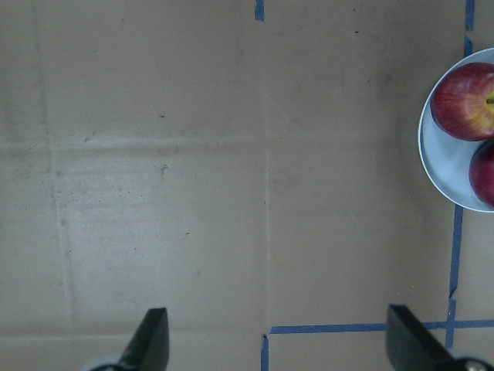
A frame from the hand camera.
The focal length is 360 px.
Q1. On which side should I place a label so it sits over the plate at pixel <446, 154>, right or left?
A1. right

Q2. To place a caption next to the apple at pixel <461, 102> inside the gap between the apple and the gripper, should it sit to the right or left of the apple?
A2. left

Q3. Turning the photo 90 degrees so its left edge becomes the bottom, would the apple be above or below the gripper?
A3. above

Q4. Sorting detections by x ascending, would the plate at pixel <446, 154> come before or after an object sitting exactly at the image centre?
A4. after

